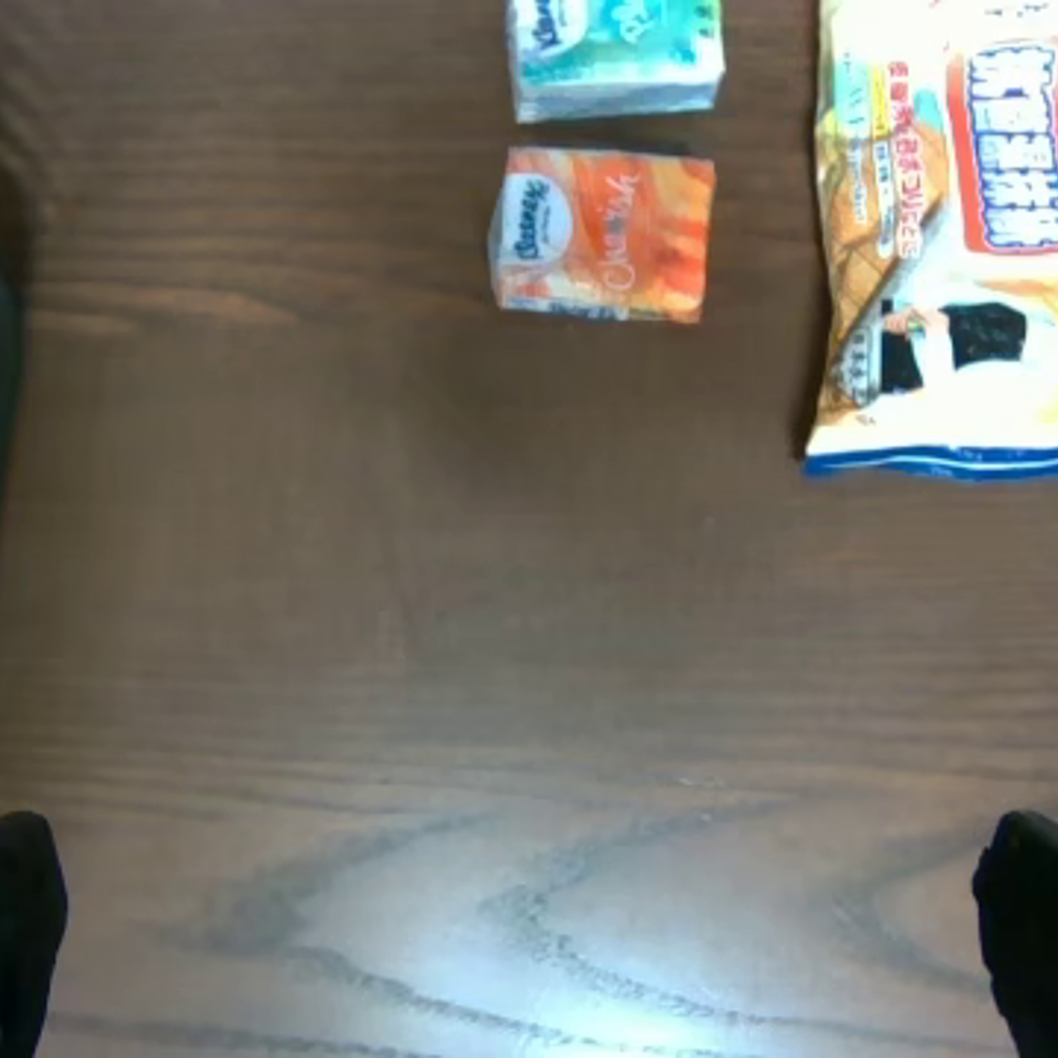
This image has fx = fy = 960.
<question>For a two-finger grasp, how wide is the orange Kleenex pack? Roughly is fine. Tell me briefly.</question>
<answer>Approximately 0.07m.</answer>
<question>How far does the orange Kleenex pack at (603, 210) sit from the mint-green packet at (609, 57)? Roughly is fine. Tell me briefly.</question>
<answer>0.06m</answer>
